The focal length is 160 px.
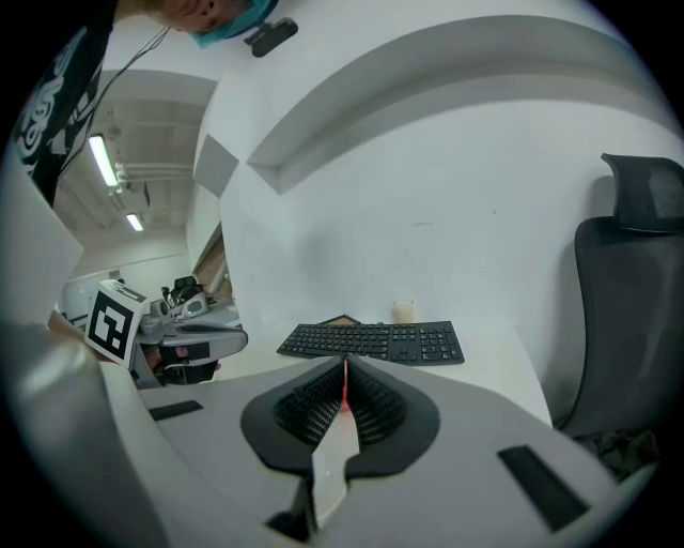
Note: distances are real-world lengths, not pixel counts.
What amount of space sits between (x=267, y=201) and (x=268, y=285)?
15.20 inches

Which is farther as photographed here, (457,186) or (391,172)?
(391,172)

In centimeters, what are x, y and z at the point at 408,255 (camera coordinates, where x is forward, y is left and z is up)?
(42.9, -17.7, 5.5)

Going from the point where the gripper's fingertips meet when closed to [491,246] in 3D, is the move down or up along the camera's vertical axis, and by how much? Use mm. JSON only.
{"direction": "up", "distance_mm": 120}

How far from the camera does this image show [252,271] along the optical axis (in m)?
0.621

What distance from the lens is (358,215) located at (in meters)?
0.498

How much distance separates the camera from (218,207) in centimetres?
107.4

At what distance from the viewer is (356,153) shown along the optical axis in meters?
0.453

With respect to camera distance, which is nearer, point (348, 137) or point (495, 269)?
point (495, 269)

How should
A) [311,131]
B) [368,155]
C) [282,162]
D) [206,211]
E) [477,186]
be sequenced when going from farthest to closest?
1. [206,211]
2. [282,162]
3. [311,131]
4. [368,155]
5. [477,186]

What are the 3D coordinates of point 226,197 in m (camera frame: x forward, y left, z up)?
(0.728, 0.658, 0.430)

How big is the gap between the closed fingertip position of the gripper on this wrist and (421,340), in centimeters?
29.6

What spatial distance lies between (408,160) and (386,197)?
0.122 m

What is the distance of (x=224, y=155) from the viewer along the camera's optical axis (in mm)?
541

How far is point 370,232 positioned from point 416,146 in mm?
282

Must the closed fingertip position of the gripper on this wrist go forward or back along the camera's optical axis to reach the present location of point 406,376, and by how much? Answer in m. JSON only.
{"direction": "back", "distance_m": 0.035}

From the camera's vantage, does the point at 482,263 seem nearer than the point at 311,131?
Yes

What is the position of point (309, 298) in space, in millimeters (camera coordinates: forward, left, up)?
(725, 162, -105)

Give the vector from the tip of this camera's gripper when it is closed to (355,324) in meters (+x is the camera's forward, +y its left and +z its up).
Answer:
(0.335, -0.036, -0.086)

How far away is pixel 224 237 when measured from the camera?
82.3 centimetres

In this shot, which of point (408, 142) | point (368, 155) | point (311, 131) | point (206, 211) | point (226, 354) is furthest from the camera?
point (206, 211)

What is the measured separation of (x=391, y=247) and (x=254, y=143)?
698 millimetres

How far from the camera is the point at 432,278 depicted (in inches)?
15.81

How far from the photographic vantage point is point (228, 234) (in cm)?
77.5

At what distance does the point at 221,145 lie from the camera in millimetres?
491

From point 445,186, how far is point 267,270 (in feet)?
2.316

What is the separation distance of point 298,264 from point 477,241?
66.6 cm
